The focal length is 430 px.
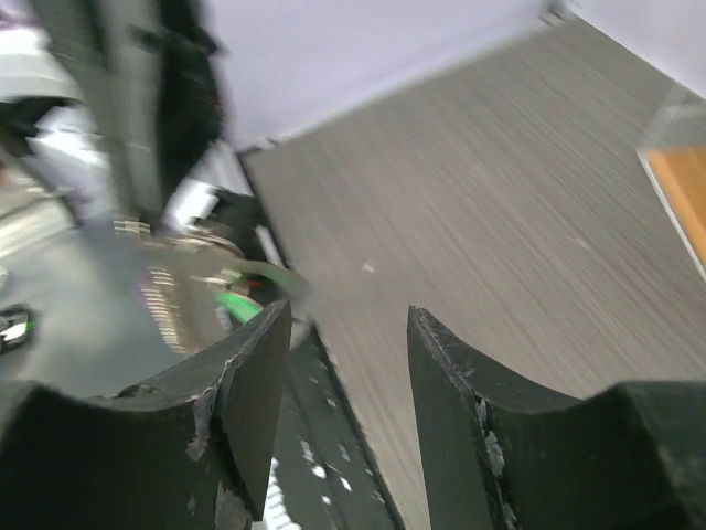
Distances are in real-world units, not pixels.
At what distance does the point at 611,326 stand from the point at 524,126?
14.14 inches

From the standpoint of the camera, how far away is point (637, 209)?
1.974ft

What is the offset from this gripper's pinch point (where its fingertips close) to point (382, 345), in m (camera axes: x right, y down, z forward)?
(0.038, 0.086, 0.410)

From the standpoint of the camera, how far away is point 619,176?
2.082 feet

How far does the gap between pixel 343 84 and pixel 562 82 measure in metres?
0.398

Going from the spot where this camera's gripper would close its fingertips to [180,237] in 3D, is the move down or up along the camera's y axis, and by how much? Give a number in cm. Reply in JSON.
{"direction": "up", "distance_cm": 2.9}

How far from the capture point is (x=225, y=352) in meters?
0.098

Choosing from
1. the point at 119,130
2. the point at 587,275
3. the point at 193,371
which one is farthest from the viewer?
the point at 587,275

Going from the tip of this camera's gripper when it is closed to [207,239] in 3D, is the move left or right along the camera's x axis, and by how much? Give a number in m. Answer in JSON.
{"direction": "left", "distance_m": 0.062}

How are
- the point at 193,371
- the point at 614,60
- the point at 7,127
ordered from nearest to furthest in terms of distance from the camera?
the point at 193,371, the point at 7,127, the point at 614,60

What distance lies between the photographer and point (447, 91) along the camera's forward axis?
785mm

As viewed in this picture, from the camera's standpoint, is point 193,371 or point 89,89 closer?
point 193,371

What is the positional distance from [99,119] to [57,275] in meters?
0.650

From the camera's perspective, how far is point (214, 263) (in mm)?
194

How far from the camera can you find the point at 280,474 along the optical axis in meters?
0.500

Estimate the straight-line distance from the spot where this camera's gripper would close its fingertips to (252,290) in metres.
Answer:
0.083

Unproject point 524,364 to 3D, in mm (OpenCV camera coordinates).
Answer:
(204, 121, 518)

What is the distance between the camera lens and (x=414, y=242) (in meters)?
0.630

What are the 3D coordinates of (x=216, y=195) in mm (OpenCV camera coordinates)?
(-170, -84, 531)

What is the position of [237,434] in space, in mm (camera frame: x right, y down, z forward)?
(-24, 34, 87)

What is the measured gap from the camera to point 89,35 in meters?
0.178

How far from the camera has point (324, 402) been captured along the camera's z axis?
21.10 inches

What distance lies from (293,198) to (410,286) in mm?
253

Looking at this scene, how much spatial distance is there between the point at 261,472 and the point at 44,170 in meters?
0.795

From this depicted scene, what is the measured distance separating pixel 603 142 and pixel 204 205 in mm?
603

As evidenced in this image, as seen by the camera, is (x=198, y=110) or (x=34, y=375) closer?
(x=198, y=110)

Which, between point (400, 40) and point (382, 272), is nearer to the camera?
point (382, 272)
